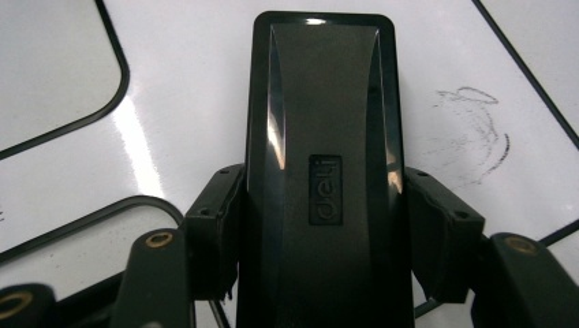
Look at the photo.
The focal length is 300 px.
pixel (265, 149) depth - 0.080 m
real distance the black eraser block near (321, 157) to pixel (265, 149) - 0.015 m
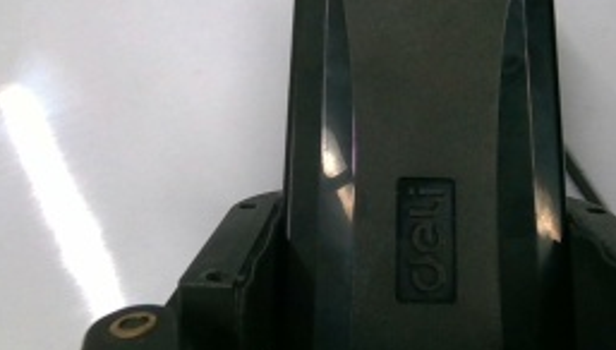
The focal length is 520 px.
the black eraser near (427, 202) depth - 0.076 m
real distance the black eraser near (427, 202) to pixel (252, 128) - 0.059 m
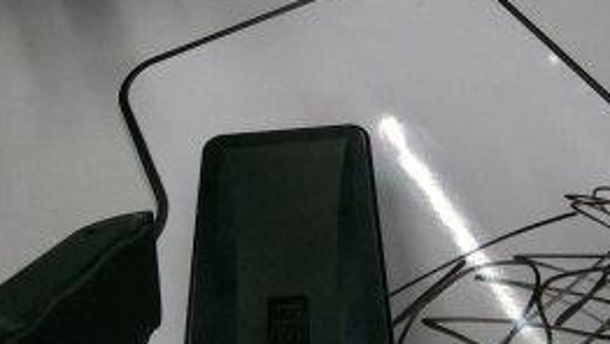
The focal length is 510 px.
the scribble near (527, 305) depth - 0.143 m
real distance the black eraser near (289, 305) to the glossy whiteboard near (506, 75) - 0.128 m
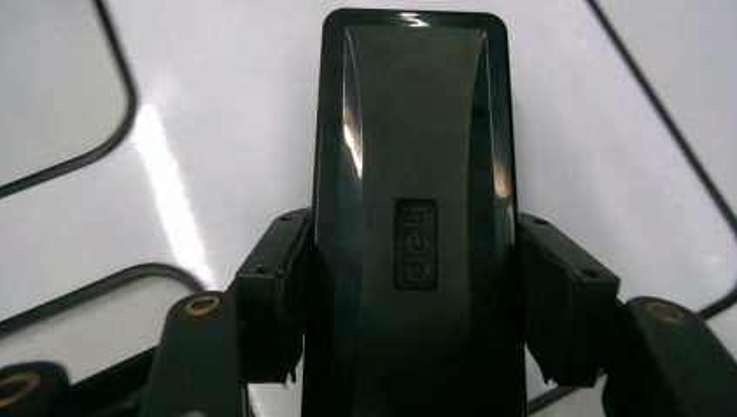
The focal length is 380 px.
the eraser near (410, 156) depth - 0.081 m
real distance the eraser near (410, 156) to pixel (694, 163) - 0.113 m
